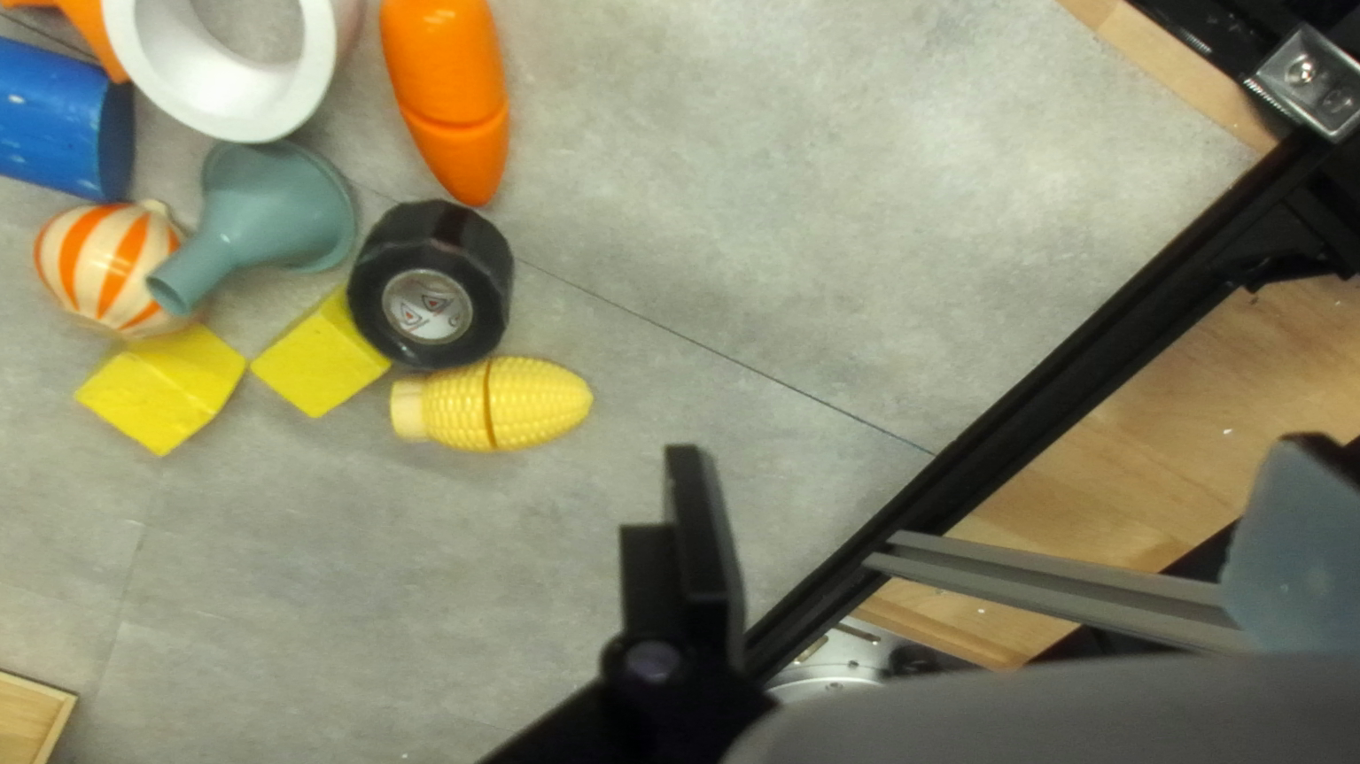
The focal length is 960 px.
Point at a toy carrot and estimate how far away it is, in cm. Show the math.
Position in the image: (452, 44)
Edges: (397, 99), (503, 78)
Apparent size = sqrt((503 - 397)**2 + (99 - 78)**2) = 108 px
True size ~ 3.2 cm
Depth = focal length * true size / apparent size = 960 * 3.2 / 108 = 28.4 cm
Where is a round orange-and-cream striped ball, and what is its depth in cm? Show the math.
Position in the image: (103, 243)
Edges: (102, 204), (117, 334)
Apparent size = sqrt((117 - 102)**2 + (334 - 204)**2) = 131 px
True size ~ 4.2 cm
Depth = focal length * true size / apparent size = 960 * 4.2 / 131 = 30.8 cm
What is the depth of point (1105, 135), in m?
0.317
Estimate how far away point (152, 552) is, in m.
0.476
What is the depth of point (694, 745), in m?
0.095
